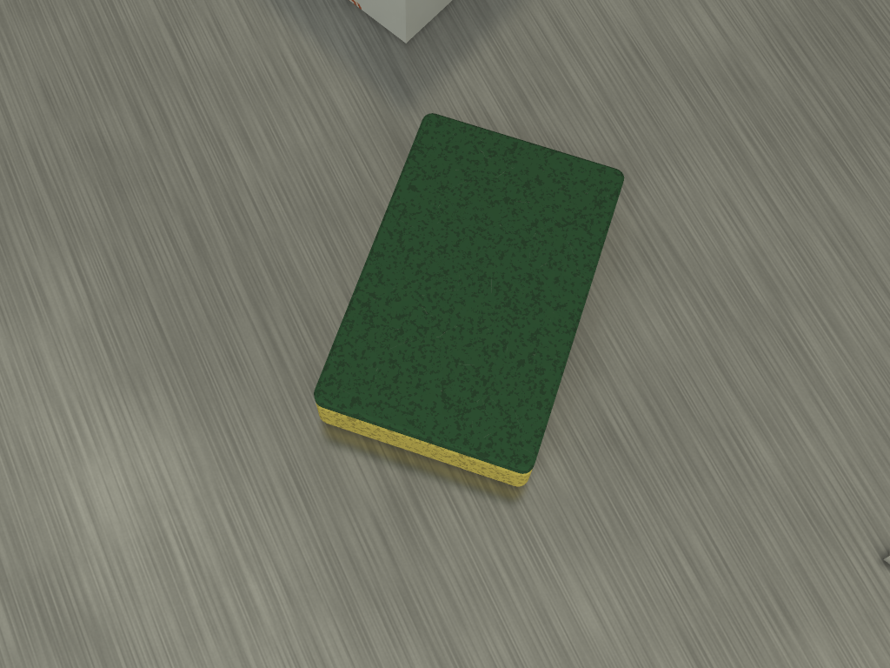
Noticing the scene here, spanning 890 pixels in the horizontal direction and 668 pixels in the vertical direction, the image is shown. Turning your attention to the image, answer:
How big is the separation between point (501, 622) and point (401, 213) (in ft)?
0.460

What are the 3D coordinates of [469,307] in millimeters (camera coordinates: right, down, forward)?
(8, -9, 372)

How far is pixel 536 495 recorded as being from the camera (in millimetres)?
375

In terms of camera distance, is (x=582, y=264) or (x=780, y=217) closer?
(x=582, y=264)

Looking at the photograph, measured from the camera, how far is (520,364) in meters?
0.366

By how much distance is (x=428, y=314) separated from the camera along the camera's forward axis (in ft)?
1.218

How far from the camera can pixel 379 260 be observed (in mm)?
378

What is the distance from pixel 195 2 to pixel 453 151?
0.432 feet

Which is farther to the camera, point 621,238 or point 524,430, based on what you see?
point 621,238

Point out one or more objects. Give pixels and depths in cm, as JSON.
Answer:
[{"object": "sponge", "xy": [470, 299], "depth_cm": 37.3}]

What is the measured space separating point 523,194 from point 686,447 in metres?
0.103

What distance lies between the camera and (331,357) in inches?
14.36

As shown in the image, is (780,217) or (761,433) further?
(780,217)

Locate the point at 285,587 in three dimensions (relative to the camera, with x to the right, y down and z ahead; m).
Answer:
(-0.052, 0.082, 0.362)

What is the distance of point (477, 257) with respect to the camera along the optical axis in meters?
0.379

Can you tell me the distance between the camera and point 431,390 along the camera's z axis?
0.362m

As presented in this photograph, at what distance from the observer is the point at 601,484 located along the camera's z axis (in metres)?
0.377

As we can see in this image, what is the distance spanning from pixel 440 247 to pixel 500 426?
6.6cm
